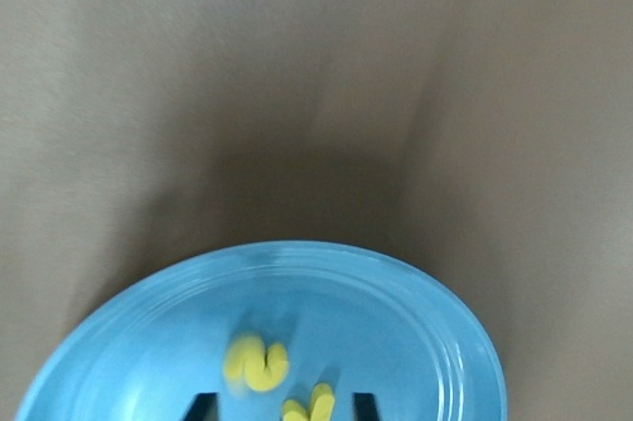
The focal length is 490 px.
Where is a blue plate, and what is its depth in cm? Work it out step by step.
Pixel: (363, 323)
Endpoints: (32, 386), (503, 386)
Apparent size = 503 − 32 = 471 px
Physical size ≈ 18.0 cm
Distance from the camera = focal length × physical size ÷ apparent size = 490 × 18.0 ÷ 471 = 18.7 cm
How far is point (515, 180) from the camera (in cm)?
20.6
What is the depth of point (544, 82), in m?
0.196
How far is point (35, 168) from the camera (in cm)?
16.8
